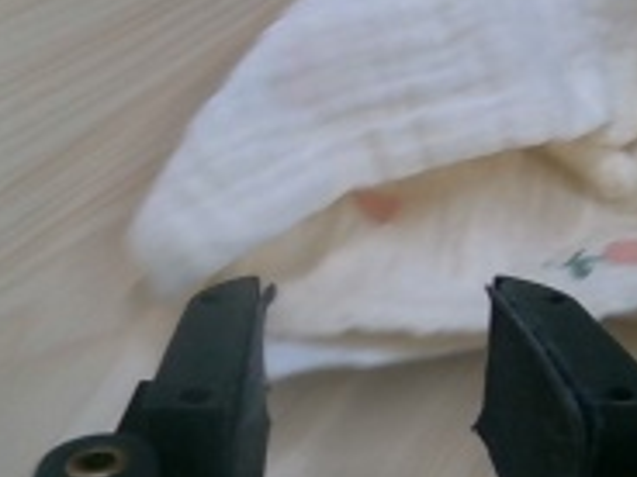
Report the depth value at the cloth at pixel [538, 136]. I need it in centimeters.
Estimated at 21.5 cm.

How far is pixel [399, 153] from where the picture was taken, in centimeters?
Close to 19.9 cm.

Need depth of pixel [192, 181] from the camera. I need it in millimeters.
179 mm, roughly.

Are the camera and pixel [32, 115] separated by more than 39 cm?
no

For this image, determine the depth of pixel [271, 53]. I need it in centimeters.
Its depth is about 19.7 cm.

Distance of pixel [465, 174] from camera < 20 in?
yes

